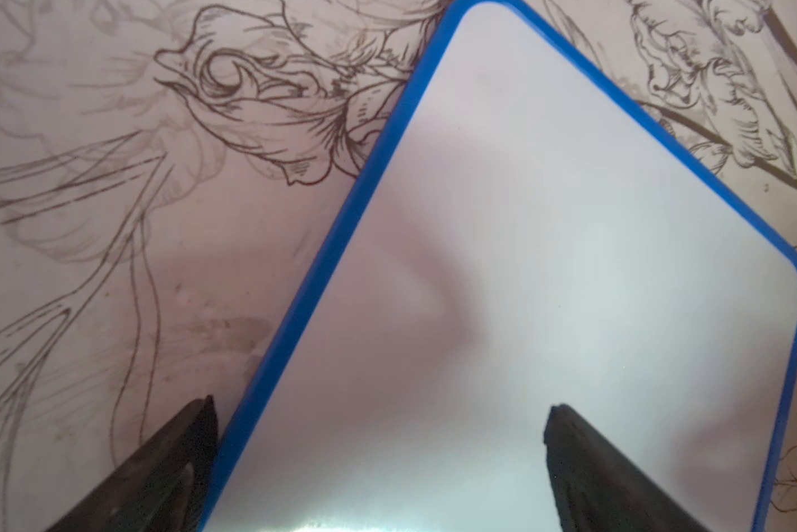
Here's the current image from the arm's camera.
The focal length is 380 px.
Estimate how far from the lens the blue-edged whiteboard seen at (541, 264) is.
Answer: About 13.1 cm.
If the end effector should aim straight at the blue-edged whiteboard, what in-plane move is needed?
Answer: Right 5.5 cm, then up 1.4 cm.
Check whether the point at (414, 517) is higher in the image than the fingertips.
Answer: No.
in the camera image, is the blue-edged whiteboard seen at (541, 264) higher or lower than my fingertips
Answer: Higher.
